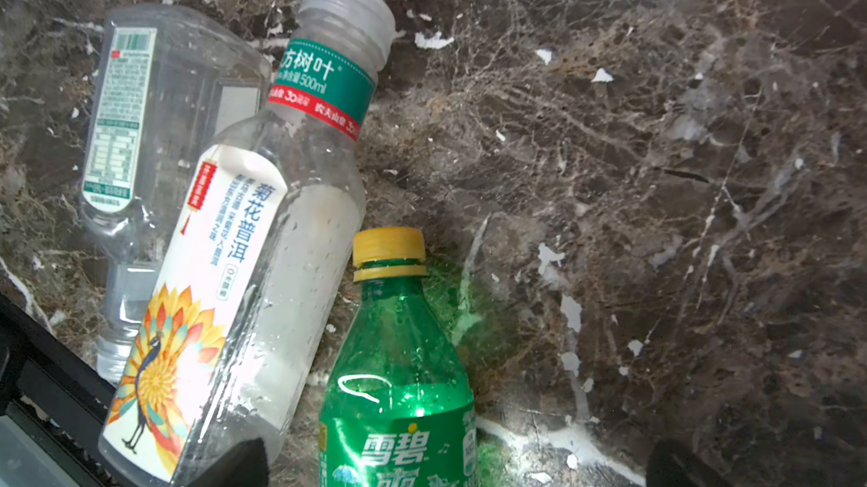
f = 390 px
Query: Which way, left or right, should a helper shove the red strip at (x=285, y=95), as seen by the camera, so the gap between it and the gripper grows?
Result: left
Query: If this picture were rotated 90 degrees clockwise, which of the green-banded bottle at (x=396, y=434) or the red strip would be further left?
Result: the green-banded bottle
Query: Compared with panning right, does panning the camera left carry less or more chance of the red strip blocking the middle of the view?
Result: more
Query: Sorting by position in the frame with the highest in the image listed first, which of the green-banded bottle at (x=396, y=434) or the red strip comes first?
Result: the red strip
